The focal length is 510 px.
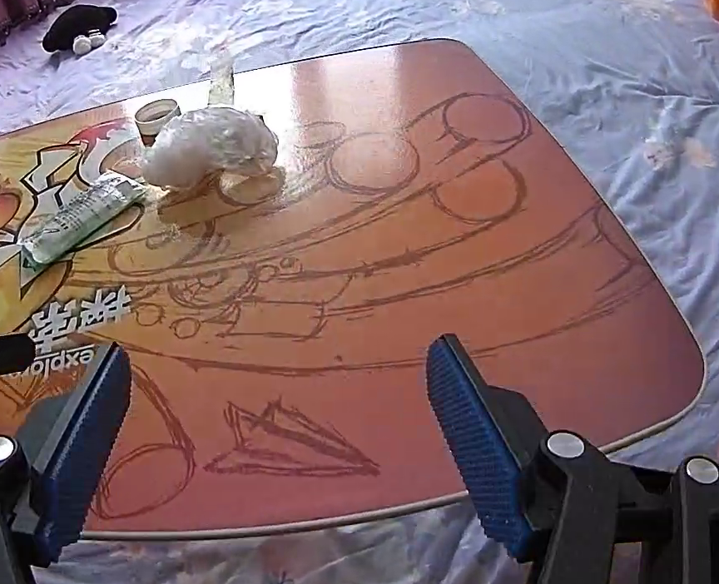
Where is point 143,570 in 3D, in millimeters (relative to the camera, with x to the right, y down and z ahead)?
(-172, 249, 367)

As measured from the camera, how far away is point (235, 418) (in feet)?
0.686

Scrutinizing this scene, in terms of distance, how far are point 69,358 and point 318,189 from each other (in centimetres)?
17.2

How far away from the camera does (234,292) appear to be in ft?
0.832

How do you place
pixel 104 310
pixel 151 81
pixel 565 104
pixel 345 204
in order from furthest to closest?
pixel 151 81 > pixel 565 104 > pixel 345 204 > pixel 104 310

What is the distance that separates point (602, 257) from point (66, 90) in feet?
3.914

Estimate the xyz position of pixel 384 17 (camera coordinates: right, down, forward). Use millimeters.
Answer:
(71, -596, 1012)

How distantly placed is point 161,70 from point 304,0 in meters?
0.412

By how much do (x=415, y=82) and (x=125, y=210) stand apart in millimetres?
240

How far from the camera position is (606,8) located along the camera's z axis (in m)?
0.947

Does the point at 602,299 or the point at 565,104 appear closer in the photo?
the point at 602,299

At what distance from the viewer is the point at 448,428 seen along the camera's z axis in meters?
0.113

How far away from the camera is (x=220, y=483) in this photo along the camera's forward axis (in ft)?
0.626

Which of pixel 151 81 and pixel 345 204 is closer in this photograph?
pixel 345 204

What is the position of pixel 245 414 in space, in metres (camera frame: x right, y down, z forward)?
(-0.047, 0.053, 0.210)

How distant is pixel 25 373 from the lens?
0.225 metres

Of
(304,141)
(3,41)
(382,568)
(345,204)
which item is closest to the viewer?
(345,204)

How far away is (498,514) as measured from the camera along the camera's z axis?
0.280 ft

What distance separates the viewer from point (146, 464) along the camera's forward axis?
0.195 m

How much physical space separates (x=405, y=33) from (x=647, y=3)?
62.7 centimetres

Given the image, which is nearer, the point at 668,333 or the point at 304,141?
the point at 668,333

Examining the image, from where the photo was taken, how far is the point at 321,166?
31.5 cm

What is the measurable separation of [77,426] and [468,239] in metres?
0.217
